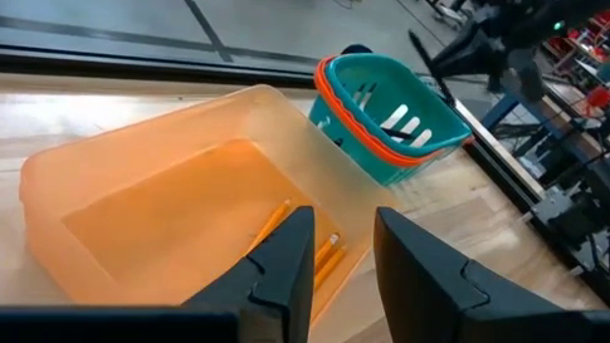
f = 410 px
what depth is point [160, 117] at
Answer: About 31 cm
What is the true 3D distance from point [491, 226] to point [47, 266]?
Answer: About 56 cm
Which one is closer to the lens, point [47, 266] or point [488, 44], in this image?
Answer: Point [47, 266]
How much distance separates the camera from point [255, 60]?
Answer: About 241 cm
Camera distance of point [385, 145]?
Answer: About 42 cm
